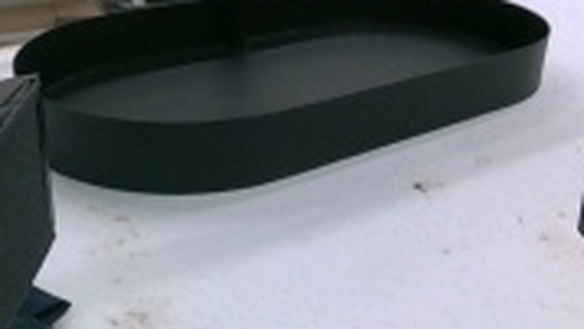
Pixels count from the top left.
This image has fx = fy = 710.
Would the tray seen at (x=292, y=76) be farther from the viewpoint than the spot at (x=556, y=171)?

Yes

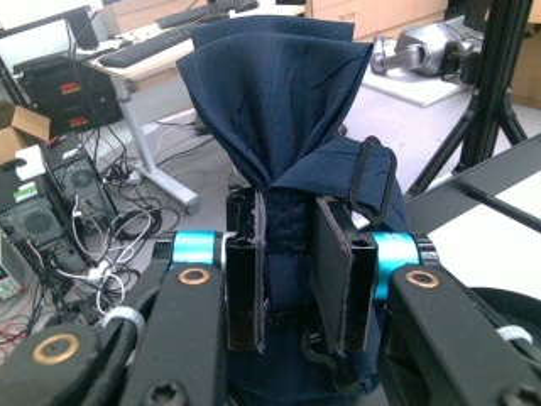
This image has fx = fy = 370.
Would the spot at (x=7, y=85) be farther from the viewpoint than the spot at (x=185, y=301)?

Yes

